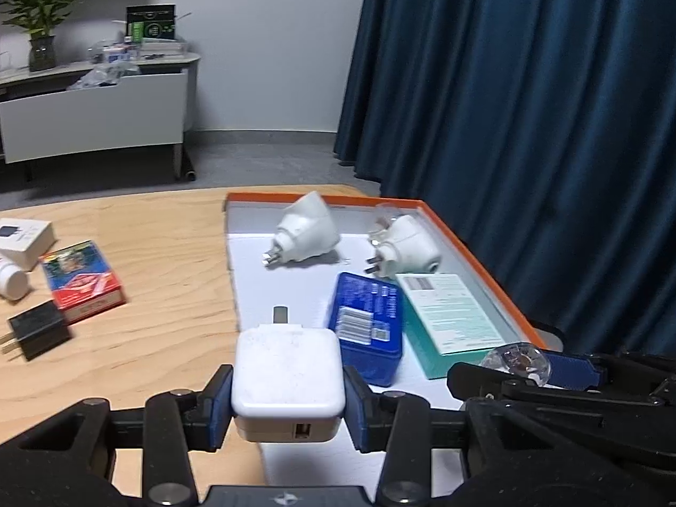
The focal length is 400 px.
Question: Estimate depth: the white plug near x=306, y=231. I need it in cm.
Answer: 36.5 cm

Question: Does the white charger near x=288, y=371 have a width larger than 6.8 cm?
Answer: nope

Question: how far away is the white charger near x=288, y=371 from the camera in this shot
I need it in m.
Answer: 0.138 m

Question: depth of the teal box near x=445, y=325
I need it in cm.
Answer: 29.8 cm

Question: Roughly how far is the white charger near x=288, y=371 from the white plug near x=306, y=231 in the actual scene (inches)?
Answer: 9.5 in

